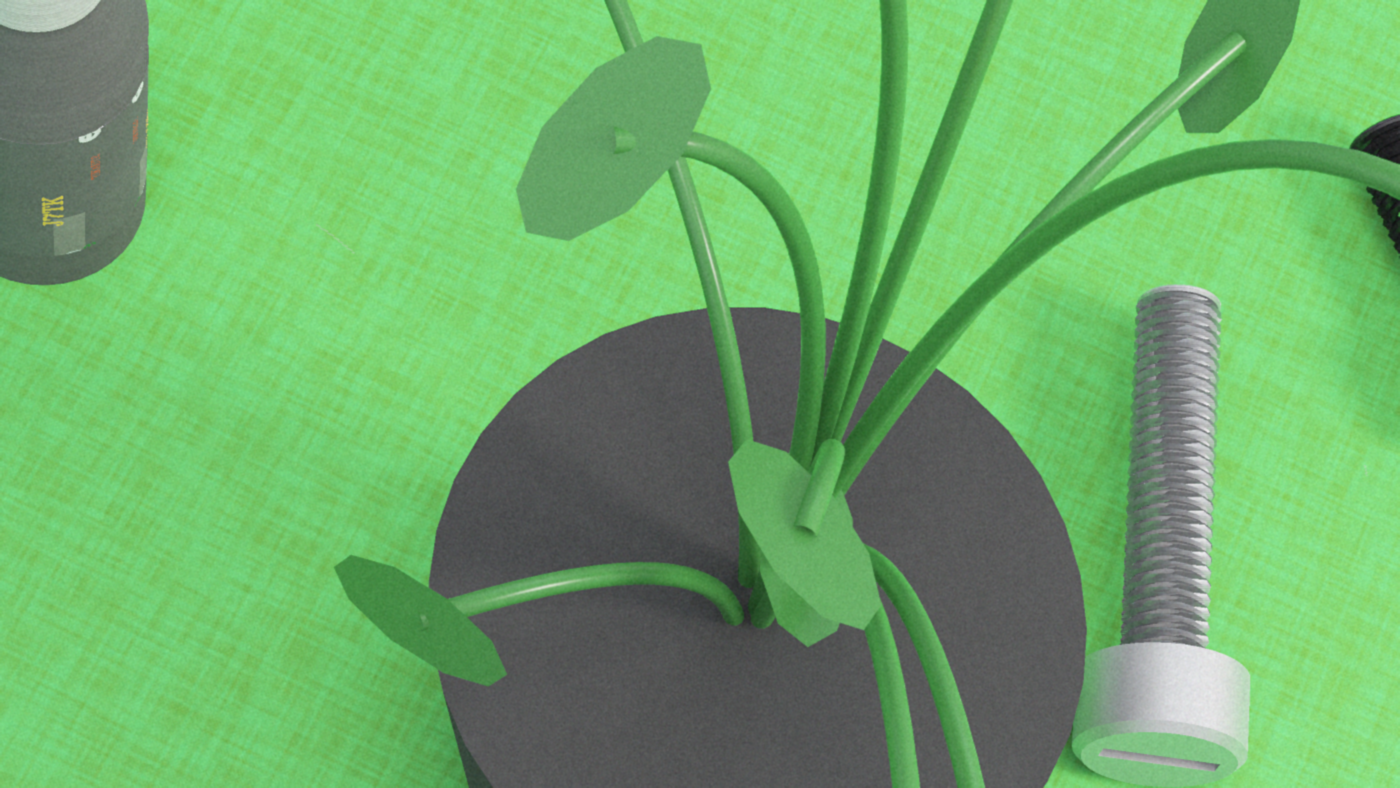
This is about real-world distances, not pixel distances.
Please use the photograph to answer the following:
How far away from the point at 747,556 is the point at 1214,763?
160mm

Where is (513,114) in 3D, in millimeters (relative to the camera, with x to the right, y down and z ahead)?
(-44, -65, 890)

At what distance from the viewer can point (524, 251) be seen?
0.88 meters

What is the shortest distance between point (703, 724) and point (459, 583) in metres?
0.05

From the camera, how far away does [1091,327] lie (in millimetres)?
888

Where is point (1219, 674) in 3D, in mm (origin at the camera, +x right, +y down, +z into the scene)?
(112, 60, 817)

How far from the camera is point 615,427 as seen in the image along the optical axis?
73.5 cm

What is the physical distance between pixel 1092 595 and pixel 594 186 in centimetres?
34.7

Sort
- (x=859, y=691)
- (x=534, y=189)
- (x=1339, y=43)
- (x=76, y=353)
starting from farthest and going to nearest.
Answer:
(x=1339, y=43), (x=76, y=353), (x=859, y=691), (x=534, y=189)

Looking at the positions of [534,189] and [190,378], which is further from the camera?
[190,378]

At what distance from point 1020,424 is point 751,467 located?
29.6cm

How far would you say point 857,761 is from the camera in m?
0.71

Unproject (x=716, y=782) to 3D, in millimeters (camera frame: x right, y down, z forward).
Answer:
(3, 72, 707)

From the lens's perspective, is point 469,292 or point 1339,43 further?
point 1339,43

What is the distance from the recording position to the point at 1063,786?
840 millimetres

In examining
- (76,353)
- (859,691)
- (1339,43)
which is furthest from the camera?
(1339,43)

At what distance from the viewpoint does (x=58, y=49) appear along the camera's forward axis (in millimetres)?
774

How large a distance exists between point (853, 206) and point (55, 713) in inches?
8.73

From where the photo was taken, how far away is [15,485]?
835 mm

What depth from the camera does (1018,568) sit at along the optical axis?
0.73 metres

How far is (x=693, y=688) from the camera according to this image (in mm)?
715

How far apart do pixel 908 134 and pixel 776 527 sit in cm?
33.6
